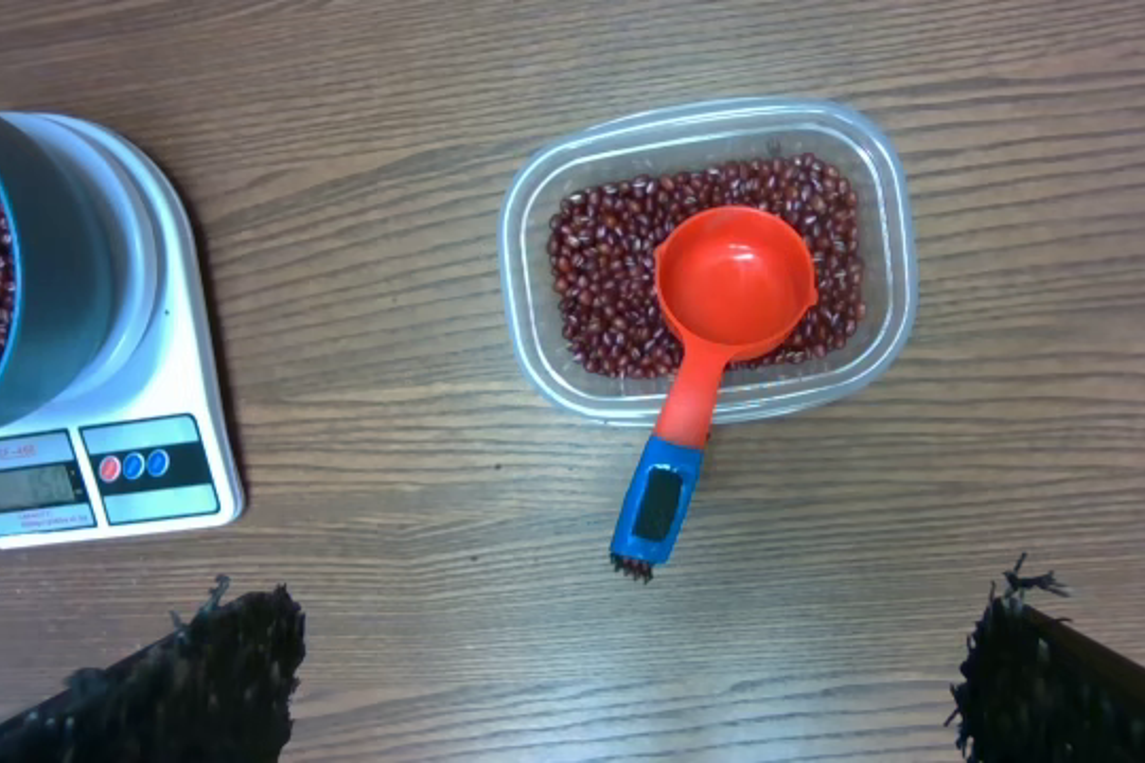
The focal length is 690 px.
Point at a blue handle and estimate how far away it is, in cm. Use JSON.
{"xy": [660, 490], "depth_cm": 25.6}
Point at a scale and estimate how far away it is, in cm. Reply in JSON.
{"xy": [109, 467], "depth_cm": 36.1}
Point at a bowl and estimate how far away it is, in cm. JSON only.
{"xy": [679, 138], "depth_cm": 27.1}
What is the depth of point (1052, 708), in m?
0.078
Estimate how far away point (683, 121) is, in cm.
26.5
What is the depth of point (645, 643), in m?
0.356
